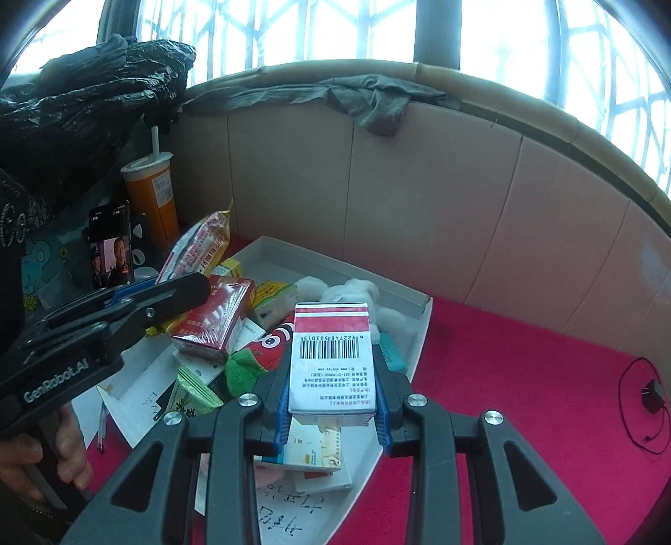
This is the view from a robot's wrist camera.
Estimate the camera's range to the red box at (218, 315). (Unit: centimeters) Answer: 20.5 cm
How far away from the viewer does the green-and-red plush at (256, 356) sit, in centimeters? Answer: 17.8 cm
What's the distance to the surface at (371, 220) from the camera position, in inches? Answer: 13.0 in
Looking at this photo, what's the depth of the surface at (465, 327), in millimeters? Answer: 311 mm
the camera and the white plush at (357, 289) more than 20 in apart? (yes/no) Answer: no
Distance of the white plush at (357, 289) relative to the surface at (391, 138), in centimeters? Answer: 18.0 cm
